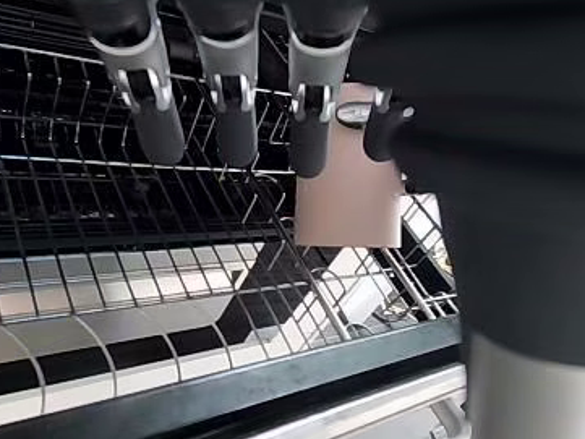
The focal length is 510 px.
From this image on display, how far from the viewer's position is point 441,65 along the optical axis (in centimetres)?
5.9

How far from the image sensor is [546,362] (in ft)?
0.213

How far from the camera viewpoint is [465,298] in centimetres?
7.0

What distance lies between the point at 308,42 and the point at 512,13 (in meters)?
0.087

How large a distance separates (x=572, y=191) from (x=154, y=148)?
5.43 inches

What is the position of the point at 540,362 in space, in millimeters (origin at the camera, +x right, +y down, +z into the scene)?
(33, 19, 65)

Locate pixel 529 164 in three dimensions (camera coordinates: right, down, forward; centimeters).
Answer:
(2.6, -0.6, 5.5)

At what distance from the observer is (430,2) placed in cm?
5.8

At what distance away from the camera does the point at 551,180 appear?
0.178 feet

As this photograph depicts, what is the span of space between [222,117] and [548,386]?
0.427 feet

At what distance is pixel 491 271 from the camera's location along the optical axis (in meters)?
0.065

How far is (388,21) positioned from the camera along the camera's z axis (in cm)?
6.4

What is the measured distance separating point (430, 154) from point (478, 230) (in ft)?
0.038

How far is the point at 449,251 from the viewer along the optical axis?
71 mm

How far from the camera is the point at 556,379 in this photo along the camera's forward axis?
65mm

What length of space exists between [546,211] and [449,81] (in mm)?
19

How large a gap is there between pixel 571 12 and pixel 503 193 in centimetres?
1.9

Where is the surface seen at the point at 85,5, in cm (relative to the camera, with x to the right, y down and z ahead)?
(-3.7, -3.8, 9.4)
